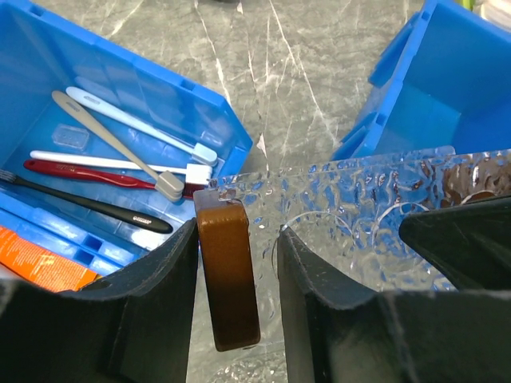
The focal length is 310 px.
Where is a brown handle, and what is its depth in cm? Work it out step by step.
Position in the image: (227, 271)
Endpoints: (204, 271), (252, 265)
Size in the image = sqrt((252 - 204)**2 + (271 - 265)**2) = 48 px
True size ~ 1.8 cm
Depth = focal length * true size / size in the image = 310 * 1.8 / 48 = 11.6 cm
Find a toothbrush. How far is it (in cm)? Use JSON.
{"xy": [112, 142], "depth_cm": 33.0}
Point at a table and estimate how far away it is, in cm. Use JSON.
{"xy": [279, 64], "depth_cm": 40.5}
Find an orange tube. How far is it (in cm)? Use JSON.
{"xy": [40, 259], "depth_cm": 27.5}
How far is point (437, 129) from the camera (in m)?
0.41
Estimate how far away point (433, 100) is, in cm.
42.5
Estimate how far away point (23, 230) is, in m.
0.21
